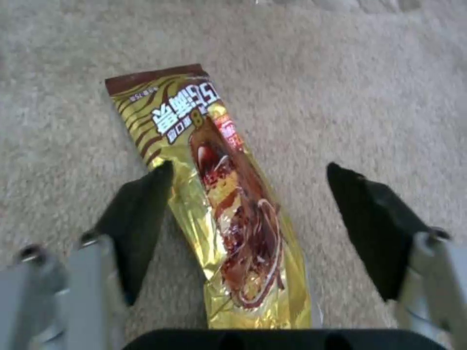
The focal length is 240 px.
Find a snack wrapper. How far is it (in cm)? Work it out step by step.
Pixel: (231, 218)
Endpoints: (175, 217), (264, 179)
Span in pixels = √((264 − 175)² + (217 − 179)²) = 97 px
Actual span ≈ 5.8 cm
Depth = focal length × actual span ÷ span in pixels = 240 × 5.8 ÷ 97 = 14.4 cm
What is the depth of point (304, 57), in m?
0.246
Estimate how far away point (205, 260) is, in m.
0.127
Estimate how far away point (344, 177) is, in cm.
11.9
